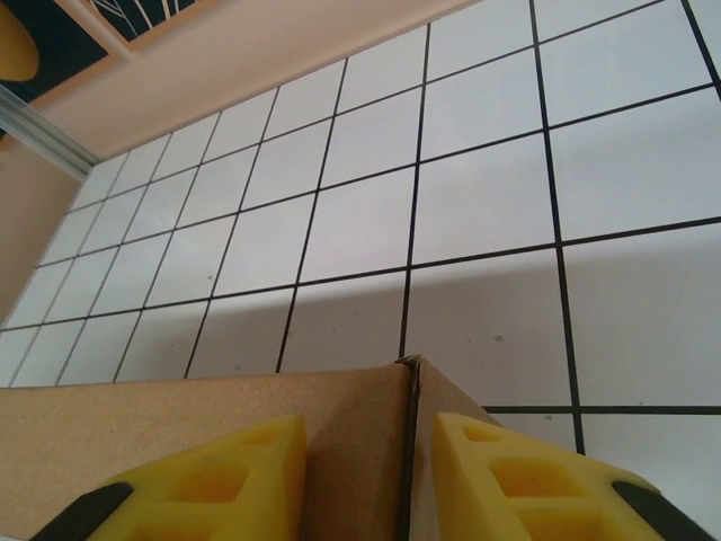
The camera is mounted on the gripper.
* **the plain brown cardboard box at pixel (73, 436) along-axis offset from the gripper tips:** 0.036 m
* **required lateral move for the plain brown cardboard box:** left
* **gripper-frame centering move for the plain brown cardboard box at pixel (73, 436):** left by 0.095 m; down by 0.038 m
